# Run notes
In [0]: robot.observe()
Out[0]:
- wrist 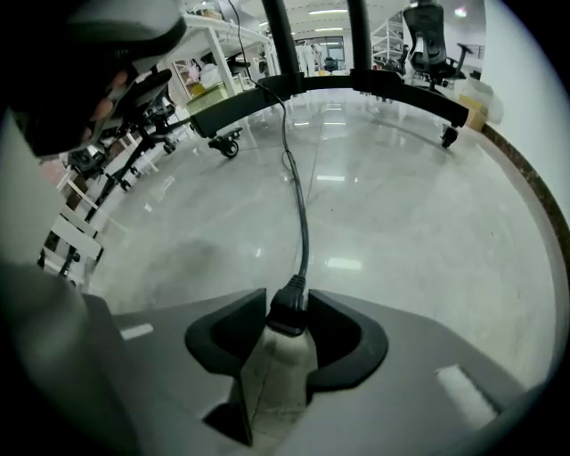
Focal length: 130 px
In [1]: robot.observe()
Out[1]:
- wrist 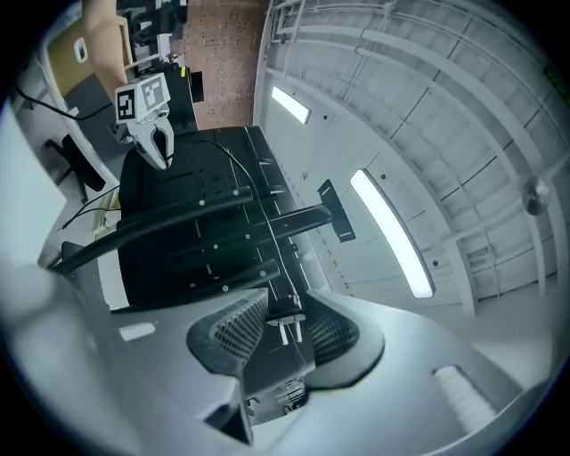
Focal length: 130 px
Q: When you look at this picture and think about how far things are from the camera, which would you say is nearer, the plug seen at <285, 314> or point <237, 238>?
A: the plug seen at <285, 314>
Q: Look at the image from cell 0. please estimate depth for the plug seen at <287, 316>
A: 9.3 centimeters
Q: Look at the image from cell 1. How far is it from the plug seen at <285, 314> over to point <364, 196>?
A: 119.5 centimeters
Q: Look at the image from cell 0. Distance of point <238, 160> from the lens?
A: 24.5 centimeters
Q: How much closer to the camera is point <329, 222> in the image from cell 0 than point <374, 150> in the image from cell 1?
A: 101.6 centimeters
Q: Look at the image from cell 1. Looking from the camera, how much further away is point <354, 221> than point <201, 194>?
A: 137.7 centimeters
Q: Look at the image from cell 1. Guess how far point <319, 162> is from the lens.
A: 194.5 centimeters
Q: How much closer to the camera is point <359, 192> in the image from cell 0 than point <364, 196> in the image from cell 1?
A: 89.9 centimeters
